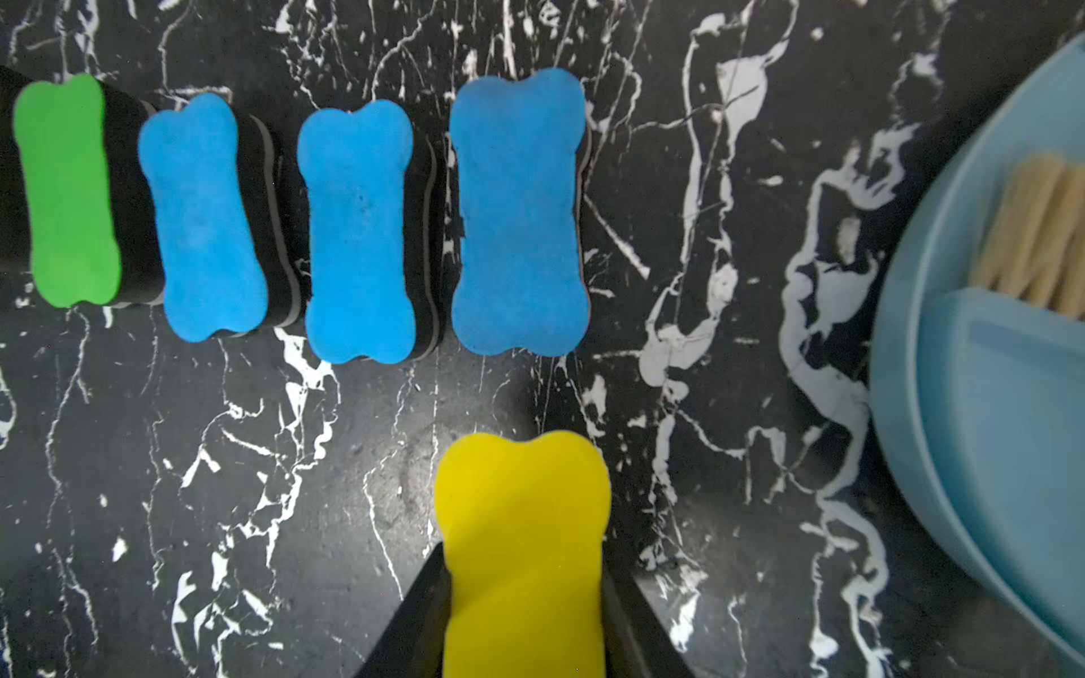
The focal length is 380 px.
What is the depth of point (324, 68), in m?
0.135
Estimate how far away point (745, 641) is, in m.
0.119
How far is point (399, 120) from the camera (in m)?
0.111
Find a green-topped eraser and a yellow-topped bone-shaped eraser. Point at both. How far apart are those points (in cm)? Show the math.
Green-topped eraser: pixel (96, 262), depth ≈ 13.0 cm
Yellow-topped bone-shaped eraser: pixel (521, 498), depth ≈ 8.7 cm
Gap in the image plane ≈ 15.8 cm
Depth gap = 13.0 - 8.7 = 4.3 cm
Straight-line distance = sqrt(gap in the image plane^2 + depth gap^2) = sqrt(15.8^2 + 4.3^2) = 16.4 cm
